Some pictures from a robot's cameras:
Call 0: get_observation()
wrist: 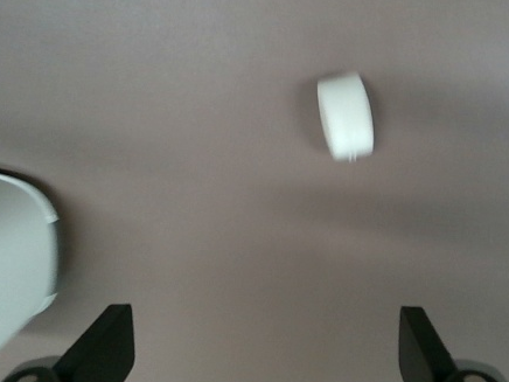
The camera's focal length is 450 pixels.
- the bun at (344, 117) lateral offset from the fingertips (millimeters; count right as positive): 48
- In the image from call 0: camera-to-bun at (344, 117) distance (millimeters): 342
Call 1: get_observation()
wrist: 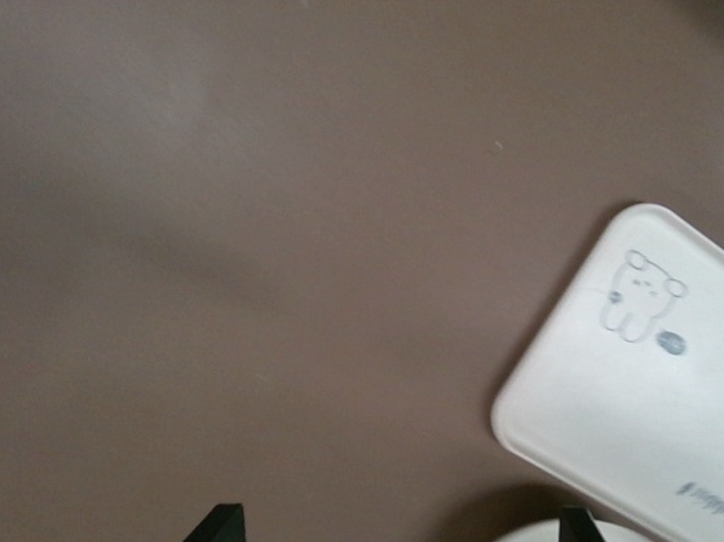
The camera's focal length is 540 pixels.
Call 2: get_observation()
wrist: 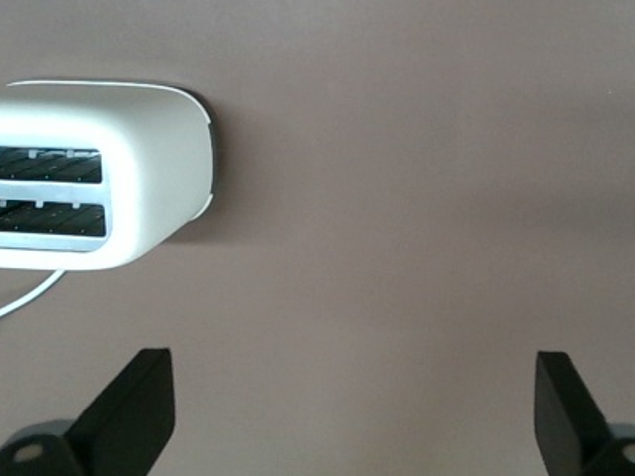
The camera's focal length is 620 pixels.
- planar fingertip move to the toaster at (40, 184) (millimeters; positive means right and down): -260, -13
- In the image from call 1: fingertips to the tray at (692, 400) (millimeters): 365
